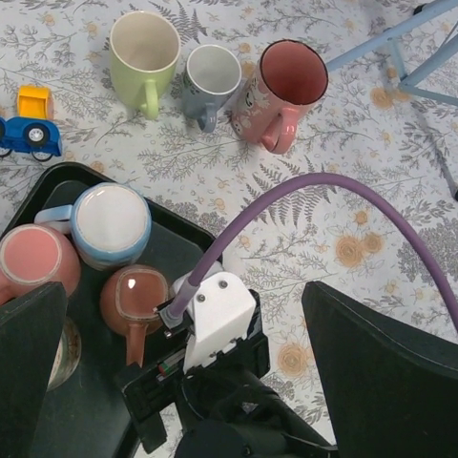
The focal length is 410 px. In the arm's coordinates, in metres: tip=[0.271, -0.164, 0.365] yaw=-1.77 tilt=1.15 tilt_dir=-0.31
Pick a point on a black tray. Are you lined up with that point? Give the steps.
Black tray: pixel (85, 428)
Where the gripper would land, going straight down: (128, 320)
Error right in the image ≈ -0.034 m
Error up in the image ≈ -0.113 m
Image right, in the arm's axes = (cos(yaw), sin(yaw)) = (cos(-1.77), sin(-1.77)) = (-0.198, -0.980)
Image up, in the arm's axes = (-sin(yaw), cos(yaw)) = (0.980, -0.198)
Move = error right × image right + error up × image up = -0.034 × (-0.198, -0.980) + (-0.113) × (0.980, -0.198) = (-0.104, 0.056) m
New position = tip + move = (0.271, -0.164) + (-0.104, 0.056) = (0.167, -0.108) m
Length of the move = √((-0.104)² + 0.056²) = 0.118 m
Lined up (within 0.02 m)? 0.118 ≥ 0.02, so no
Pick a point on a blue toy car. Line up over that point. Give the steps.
Blue toy car: pixel (29, 135)
Where the gripper would land, going straight down: (128, 320)
Error right in the image ≈ -0.115 m
Error up in the image ≈ 0.203 m
Image right, in the arm's axes = (cos(yaw), sin(yaw)) = (cos(-1.77), sin(-1.77)) = (-0.198, -0.980)
Image up, in the arm's axes = (-sin(yaw), cos(yaw)) = (0.980, -0.198)
Move = error right × image right + error up × image up = -0.115 × (-0.198, -0.980) + 0.203 × (0.980, -0.198) = (0.222, 0.073) m
New position = tip + move = (0.271, -0.164) + (0.222, 0.073) = (0.493, -0.091) m
Length of the move = √(0.222² + 0.073²) = 0.234 m
Lined up before moving (within 0.02 m)? 0.234 ≥ 0.02, so no
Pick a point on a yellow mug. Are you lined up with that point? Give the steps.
Yellow mug: pixel (144, 37)
Where the gripper would land, going straight down: (128, 320)
Error right in the image ≈ 0.008 m
Error up in the image ≈ 0.335 m
Image right, in the arm's axes = (cos(yaw), sin(yaw)) = (cos(-1.77), sin(-1.77)) = (-0.198, -0.980)
Image up, in the arm's axes = (-sin(yaw), cos(yaw)) = (0.980, -0.198)
Move = error right × image right + error up × image up = 0.008 × (-0.198, -0.980) + 0.335 × (0.980, -0.198) = (0.327, -0.074) m
New position = tip + move = (0.271, -0.164) + (0.327, -0.074) = (0.598, -0.238) m
Length of the move = √(0.327² + (-0.074)²) = 0.335 m
Lined up (within 0.02 m)? 0.335 ≥ 0.02, so no
